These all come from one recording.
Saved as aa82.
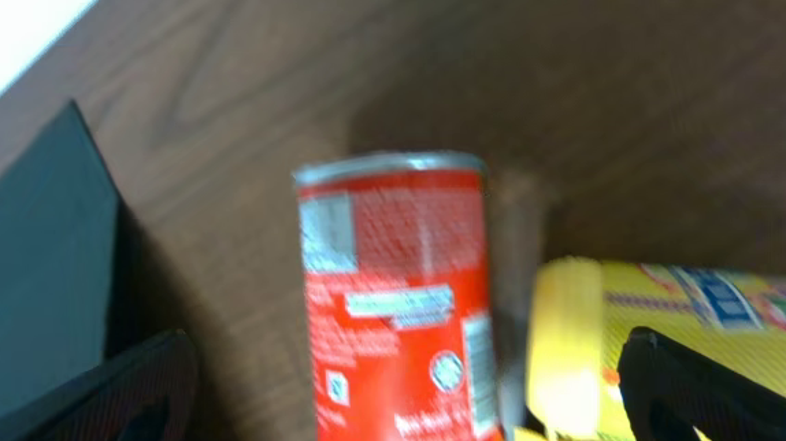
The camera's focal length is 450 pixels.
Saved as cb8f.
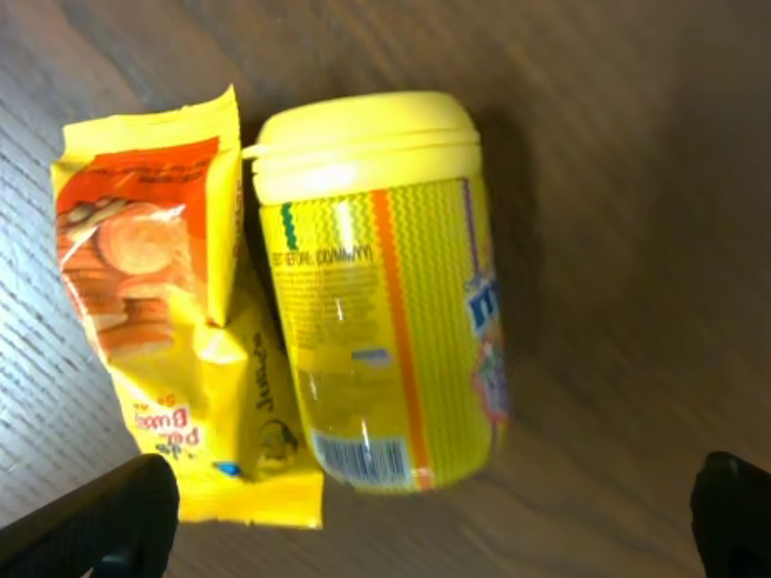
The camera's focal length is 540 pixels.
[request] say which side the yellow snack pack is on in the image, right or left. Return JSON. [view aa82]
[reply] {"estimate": "right"}
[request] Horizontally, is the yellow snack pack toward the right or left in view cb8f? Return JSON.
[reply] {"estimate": "left"}
